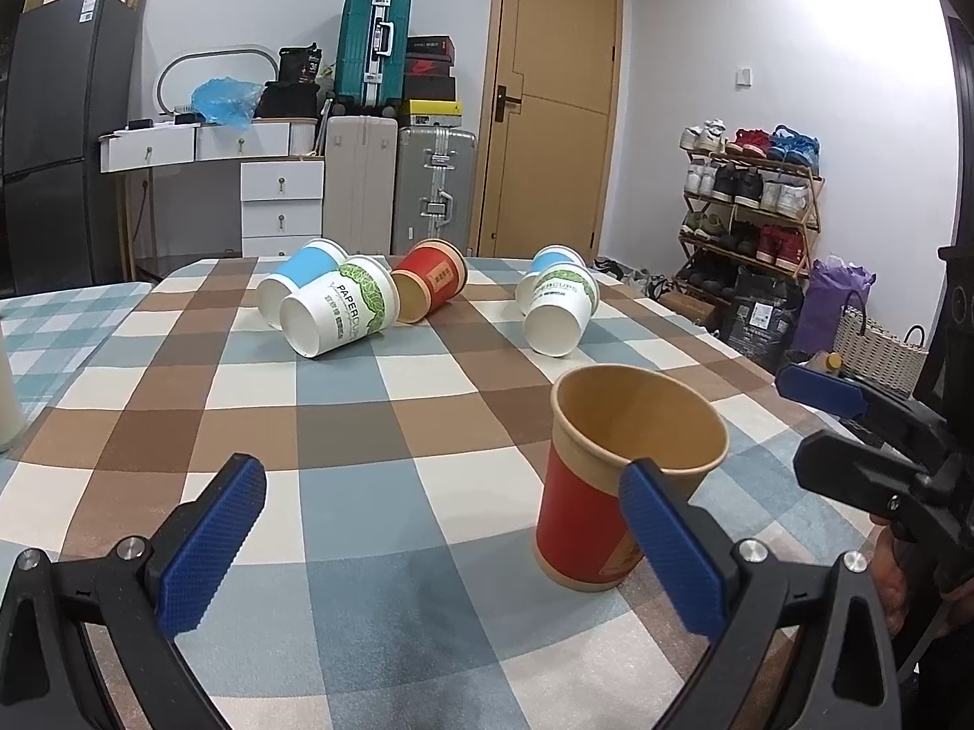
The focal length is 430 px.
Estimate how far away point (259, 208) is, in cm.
156.2
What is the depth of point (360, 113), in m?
1.585
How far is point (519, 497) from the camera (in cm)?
21.5
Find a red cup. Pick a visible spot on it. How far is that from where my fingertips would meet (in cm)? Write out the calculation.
Where the fingertips would meet: pixel (440, 446), depth ≈ 13.1 cm
Red cup: pixel (431, 274), depth ≈ 41.4 cm
Ahead = object depth - fingertip depth = 41.4 - 13.1 = 28.3 cm
Right of the fingertips ≈ -1.0 cm
Down from the fingertips ≈ -9.5 cm
Straight-line distance = √(ahead² + right² + down²) = √(28.3² + (-1.0)² + (-9.5)²) = 29.9 cm
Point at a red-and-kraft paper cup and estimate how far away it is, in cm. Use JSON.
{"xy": [615, 417], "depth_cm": 18.0}
